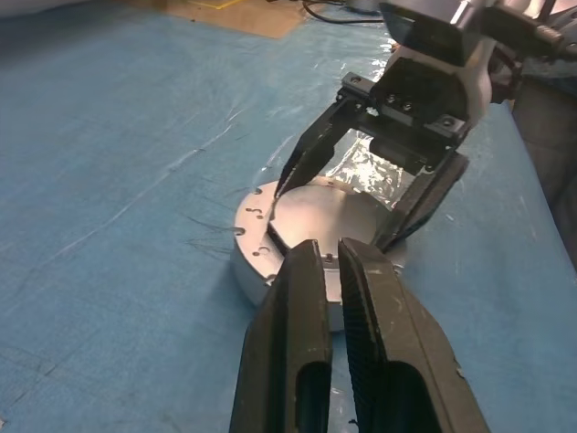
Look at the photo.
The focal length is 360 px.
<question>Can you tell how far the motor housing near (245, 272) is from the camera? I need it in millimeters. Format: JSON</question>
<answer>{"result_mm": 182}</answer>
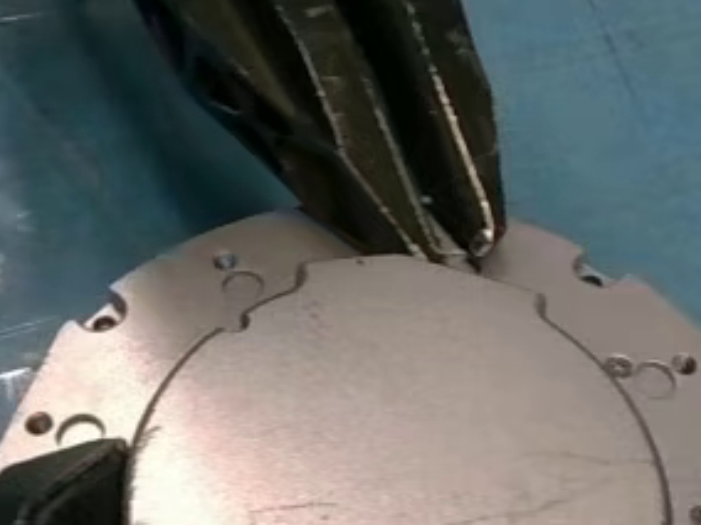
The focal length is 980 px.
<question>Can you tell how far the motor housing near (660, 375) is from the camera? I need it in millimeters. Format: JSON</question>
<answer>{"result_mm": 113}</answer>
